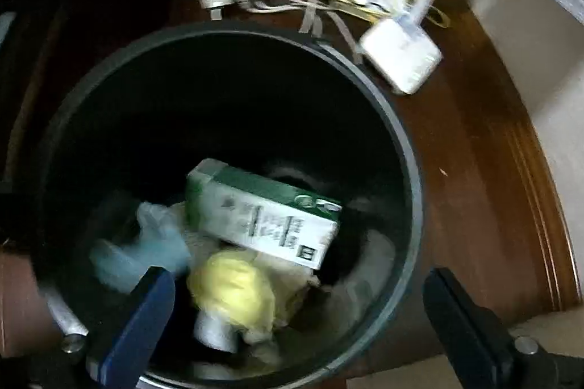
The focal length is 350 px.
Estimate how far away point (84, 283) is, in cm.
18.9
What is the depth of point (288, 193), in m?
0.294
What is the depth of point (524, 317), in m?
0.420
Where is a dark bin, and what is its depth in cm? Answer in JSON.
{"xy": [408, 148], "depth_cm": 20.9}
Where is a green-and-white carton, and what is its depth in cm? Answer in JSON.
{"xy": [263, 213], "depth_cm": 28.6}
